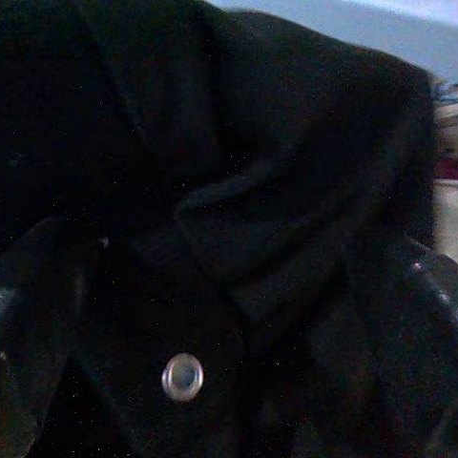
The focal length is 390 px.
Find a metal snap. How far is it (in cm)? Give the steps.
Location: (181, 374)
Opposite edges: (182, 353), (182, 402)
Apparent size = 402 - 353 = 49 px
Actual size ≈ 1.2 cm
Depth = focal length × actual size / apparent size = 390 × 1.2 / 49 = 9.6 cm
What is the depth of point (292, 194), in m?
0.096
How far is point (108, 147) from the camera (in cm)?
8.8
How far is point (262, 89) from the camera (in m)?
0.089
